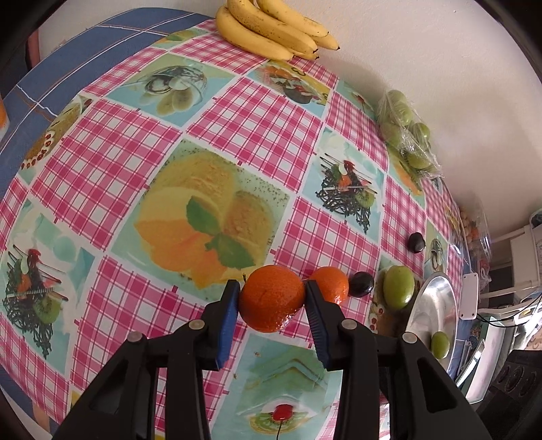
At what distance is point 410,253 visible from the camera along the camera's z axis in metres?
0.256

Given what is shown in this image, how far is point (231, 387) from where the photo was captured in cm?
12.7

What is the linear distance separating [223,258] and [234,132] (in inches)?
4.79

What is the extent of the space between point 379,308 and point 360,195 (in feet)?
0.447

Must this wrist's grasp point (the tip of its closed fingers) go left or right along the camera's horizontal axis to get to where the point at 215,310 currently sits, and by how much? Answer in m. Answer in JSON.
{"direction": "left", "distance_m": 0.024}

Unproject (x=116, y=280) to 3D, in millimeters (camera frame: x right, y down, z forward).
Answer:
(-111, 34, 117)

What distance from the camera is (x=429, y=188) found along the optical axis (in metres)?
0.349

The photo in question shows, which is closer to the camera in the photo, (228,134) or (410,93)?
(228,134)

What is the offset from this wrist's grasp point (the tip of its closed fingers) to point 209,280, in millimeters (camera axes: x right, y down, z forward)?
(-45, 0, 15)

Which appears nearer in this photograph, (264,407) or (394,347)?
(394,347)

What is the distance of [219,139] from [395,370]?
20.8cm

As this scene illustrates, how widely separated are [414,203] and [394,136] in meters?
0.118

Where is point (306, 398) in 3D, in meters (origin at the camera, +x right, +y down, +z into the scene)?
(0.033, 0.153, 0.146)

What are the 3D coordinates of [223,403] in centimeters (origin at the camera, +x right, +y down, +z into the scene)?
(-3.7, 13.5, 12.0)

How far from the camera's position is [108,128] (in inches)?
5.30

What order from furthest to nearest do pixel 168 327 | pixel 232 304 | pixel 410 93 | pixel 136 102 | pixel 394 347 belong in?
pixel 410 93 > pixel 136 102 > pixel 168 327 > pixel 232 304 > pixel 394 347

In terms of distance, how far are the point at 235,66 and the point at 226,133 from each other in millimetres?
134

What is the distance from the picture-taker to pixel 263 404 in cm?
13.1

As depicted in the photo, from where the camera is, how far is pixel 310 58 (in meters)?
0.280

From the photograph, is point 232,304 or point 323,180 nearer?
point 232,304

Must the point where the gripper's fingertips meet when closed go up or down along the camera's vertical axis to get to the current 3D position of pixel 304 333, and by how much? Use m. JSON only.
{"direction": "down", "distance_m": 0.052}

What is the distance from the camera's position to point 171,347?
60mm

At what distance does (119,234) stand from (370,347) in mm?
167

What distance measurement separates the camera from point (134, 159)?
0.142 metres

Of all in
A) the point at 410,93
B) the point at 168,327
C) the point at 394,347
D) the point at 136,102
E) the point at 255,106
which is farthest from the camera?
the point at 410,93

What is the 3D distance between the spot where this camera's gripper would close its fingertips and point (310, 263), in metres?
0.064

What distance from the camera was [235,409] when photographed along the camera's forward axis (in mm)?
122
